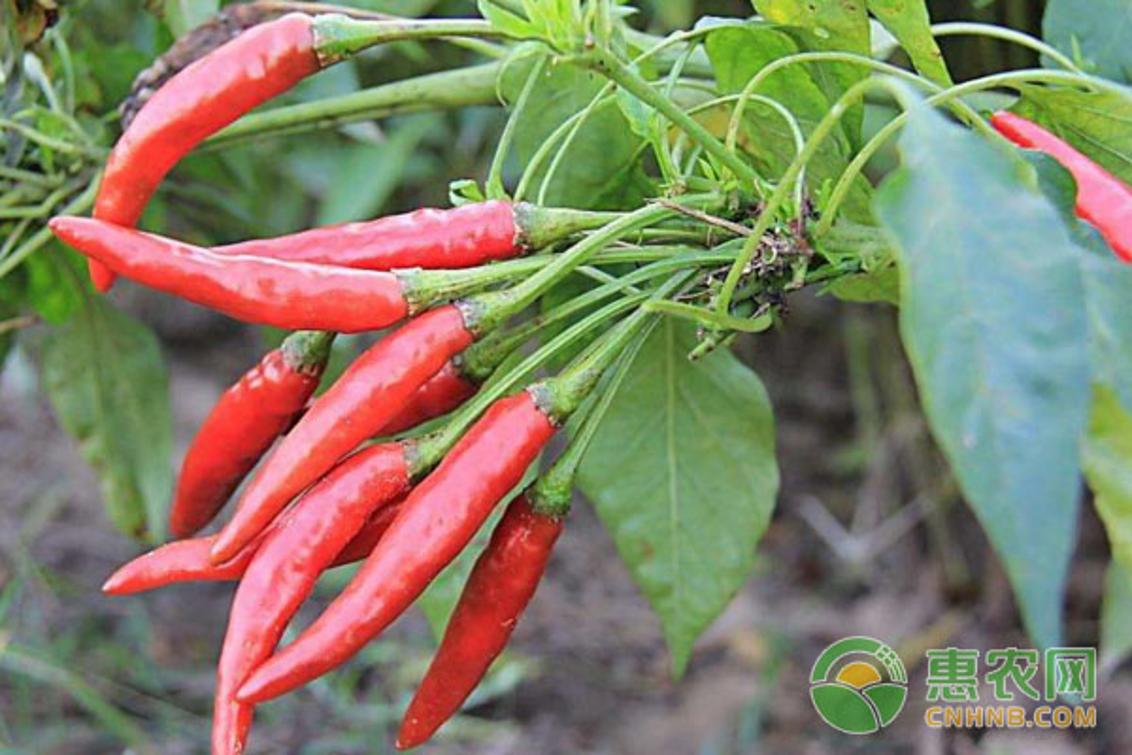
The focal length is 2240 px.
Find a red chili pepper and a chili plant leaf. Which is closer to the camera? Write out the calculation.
Red chili pepper: pixel (246, 282), depth: about 39.6 cm
Chili plant leaf: pixel (995, 346), depth: about 32.8 cm
Compare the depths: 32.8 < 39.6
Answer: chili plant leaf
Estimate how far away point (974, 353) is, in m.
0.328
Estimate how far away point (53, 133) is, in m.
0.515
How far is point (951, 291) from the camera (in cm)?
33.0
